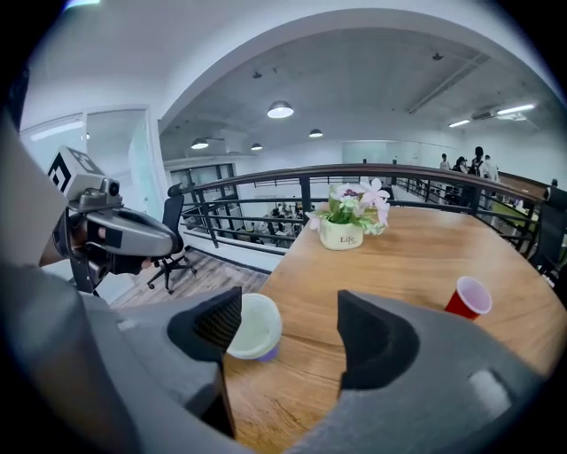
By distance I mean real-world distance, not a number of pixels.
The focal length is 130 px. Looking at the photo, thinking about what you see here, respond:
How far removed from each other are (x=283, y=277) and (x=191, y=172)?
6.19 metres

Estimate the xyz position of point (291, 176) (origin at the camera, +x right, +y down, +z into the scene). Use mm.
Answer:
(42, -332, 934)

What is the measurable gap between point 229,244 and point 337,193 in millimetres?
1763

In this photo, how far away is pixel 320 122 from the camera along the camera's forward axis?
4417 millimetres

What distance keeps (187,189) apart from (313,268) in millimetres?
1915

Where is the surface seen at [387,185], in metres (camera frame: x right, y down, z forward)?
(4.158, -1.525, 4.625)

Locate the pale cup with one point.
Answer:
[252,326]

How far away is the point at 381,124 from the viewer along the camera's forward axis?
3713mm

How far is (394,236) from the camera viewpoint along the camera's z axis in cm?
37.8

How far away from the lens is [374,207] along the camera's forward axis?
0.29 m

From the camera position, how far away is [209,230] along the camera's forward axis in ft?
5.45

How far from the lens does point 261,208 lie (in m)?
6.09

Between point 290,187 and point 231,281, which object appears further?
point 290,187

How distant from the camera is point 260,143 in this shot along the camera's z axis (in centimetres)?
564.3

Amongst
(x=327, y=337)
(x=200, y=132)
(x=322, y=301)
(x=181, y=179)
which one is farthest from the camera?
(x=181, y=179)

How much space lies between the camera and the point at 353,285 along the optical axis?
0.25 metres

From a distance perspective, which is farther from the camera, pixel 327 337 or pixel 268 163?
pixel 268 163

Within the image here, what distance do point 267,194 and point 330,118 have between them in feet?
14.15
